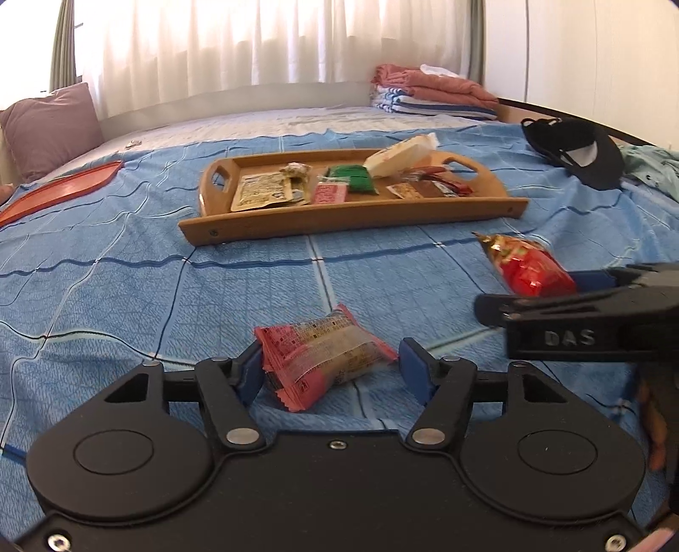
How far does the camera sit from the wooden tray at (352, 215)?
The depth of the wooden tray at (352, 215) is 28.2 centimeters.
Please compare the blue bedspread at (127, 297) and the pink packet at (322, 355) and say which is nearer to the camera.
Of the blue bedspread at (127, 297) and the pink packet at (322, 355), the shallower in depth is the pink packet.
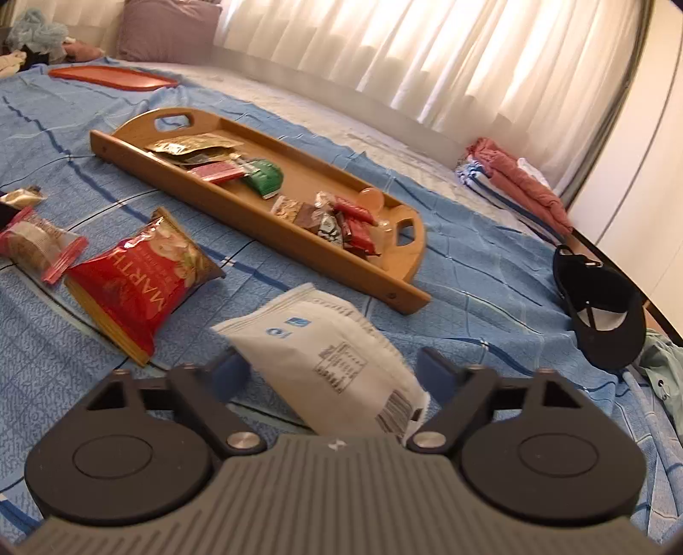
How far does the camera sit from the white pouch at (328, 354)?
The depth of the white pouch at (328, 354) is 12.9 centimeters.
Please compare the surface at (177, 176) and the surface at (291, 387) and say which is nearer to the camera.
Of the surface at (177, 176) and the surface at (291, 387), the shallower in depth is the surface at (291, 387).
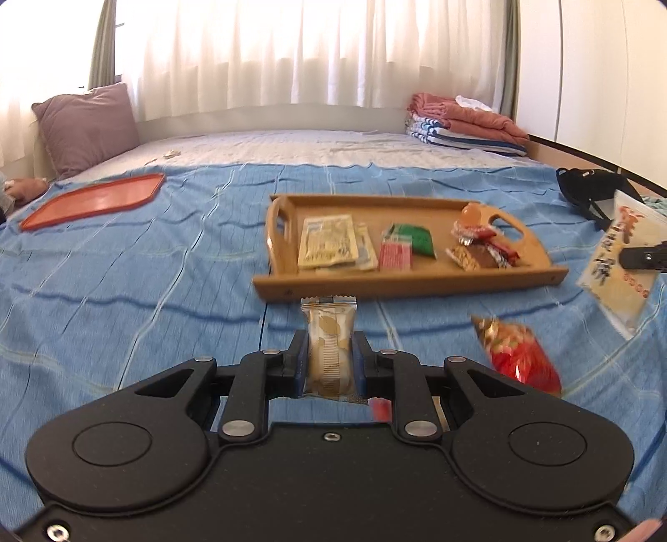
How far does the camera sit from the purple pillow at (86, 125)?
The depth of the purple pillow at (86, 125) is 91.7 centimeters.
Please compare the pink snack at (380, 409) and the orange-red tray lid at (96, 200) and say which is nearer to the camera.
Of the pink snack at (380, 409) and the orange-red tray lid at (96, 200), the shallower in depth is the pink snack.
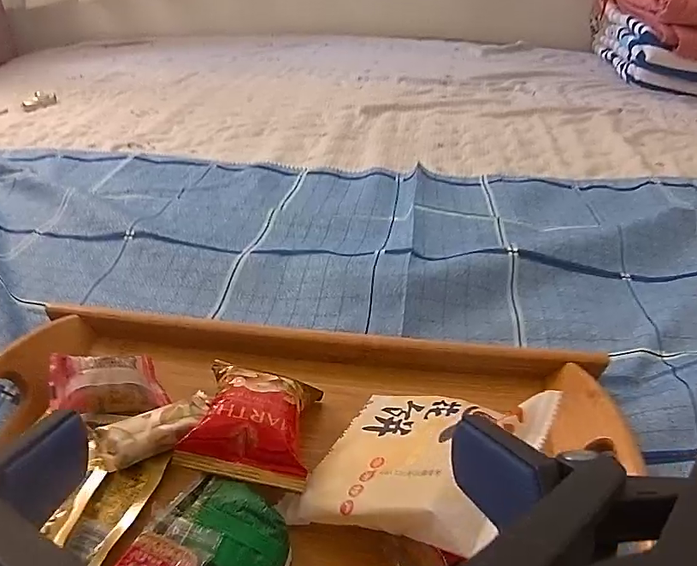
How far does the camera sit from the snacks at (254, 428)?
The depth of the snacks at (254, 428) is 29.1 centimeters.
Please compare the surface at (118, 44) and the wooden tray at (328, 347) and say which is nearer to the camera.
Of the surface at (118, 44) and the wooden tray at (328, 347), the shallower in depth is the wooden tray at (328, 347).
